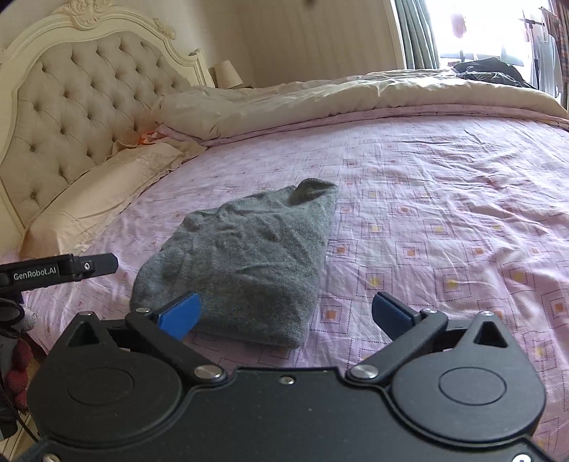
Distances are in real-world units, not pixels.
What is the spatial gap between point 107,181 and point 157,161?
20.0 centimetres

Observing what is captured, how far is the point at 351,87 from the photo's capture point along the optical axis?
74.3cm

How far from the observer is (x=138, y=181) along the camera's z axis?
2.417ft

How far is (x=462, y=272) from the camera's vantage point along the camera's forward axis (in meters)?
0.219

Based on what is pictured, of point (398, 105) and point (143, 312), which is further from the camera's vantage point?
point (398, 105)

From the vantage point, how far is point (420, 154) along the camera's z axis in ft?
1.490

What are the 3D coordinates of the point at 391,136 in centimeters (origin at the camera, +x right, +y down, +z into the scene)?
(24.3, -22.4, 55.9)

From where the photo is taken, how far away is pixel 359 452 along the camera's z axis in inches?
1.33

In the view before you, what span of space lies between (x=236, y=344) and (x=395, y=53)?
2234 millimetres

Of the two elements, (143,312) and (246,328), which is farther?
(246,328)

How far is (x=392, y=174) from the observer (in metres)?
0.408

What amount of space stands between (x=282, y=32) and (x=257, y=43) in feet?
0.993

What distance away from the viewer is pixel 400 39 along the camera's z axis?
5.058 ft

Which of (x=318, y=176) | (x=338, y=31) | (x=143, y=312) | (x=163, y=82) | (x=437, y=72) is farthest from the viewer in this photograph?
(x=338, y=31)

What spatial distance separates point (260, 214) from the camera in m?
0.330

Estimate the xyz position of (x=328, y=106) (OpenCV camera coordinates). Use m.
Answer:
(0.129, -0.401, 0.769)

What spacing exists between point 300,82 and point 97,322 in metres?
1.401

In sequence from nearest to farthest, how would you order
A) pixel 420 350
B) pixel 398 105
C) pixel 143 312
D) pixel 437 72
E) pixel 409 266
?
pixel 420 350 → pixel 143 312 → pixel 409 266 → pixel 398 105 → pixel 437 72

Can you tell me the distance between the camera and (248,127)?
0.859 meters

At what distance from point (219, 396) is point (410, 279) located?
23.2 centimetres

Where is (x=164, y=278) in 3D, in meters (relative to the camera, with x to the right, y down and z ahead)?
(-0.139, 0.051, 0.272)

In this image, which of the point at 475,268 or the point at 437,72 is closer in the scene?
the point at 475,268

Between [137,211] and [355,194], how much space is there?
50.9cm
